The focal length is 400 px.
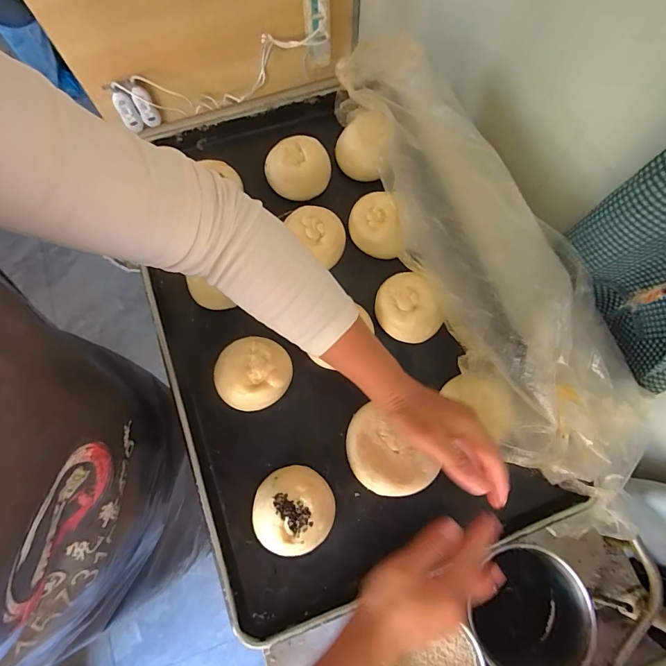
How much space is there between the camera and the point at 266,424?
47.9 centimetres

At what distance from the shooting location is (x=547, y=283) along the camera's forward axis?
41.6 centimetres

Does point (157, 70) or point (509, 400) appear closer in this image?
point (509, 400)

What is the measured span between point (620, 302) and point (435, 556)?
1.088 feet

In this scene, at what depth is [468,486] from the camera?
12.26 inches

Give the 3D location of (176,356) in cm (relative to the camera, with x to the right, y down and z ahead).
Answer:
(-19.3, 2.9, 49.1)

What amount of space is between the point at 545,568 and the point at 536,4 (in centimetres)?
69.0

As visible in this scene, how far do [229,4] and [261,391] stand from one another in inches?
32.53

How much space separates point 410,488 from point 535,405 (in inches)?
5.86

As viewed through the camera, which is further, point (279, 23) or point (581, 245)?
point (279, 23)

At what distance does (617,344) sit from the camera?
0.441 meters

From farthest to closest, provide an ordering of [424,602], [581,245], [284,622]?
[581,245]
[284,622]
[424,602]

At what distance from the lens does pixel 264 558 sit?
0.413m

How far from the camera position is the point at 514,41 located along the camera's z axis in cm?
55.3

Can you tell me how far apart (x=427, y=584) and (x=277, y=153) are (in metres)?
0.482

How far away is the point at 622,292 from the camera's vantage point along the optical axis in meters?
0.422

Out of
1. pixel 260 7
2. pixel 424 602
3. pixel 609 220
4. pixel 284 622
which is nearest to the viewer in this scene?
pixel 424 602

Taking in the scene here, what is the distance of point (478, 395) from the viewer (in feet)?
1.369

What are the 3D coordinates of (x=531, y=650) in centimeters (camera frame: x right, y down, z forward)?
(23.1, 36.8, 46.1)

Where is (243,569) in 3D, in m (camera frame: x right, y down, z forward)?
(-0.091, 0.241, 0.403)

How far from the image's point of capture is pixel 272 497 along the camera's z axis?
0.385m

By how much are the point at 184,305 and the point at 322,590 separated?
13.92 inches

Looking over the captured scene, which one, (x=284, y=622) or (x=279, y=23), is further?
(x=279, y=23)
